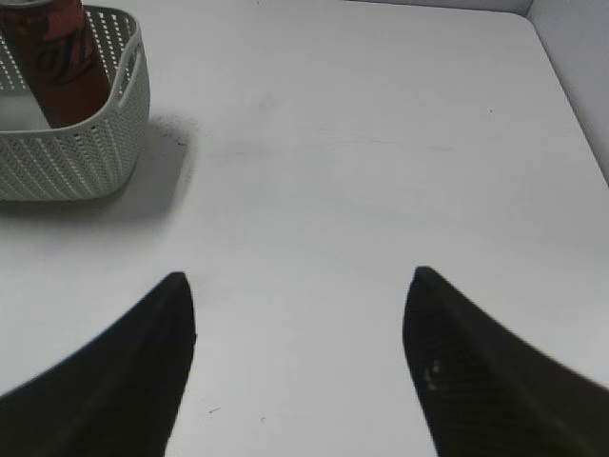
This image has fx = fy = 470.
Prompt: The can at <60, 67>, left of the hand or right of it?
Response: left

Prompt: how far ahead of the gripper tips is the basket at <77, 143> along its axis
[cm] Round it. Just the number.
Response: 20

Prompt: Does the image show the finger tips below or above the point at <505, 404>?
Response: above

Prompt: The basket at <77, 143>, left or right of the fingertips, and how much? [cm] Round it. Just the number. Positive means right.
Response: -14

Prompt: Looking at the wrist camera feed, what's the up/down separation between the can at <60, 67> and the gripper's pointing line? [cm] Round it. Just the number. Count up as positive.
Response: 3

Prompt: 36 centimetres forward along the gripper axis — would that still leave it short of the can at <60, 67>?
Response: nope

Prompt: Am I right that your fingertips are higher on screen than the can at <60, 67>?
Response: nope

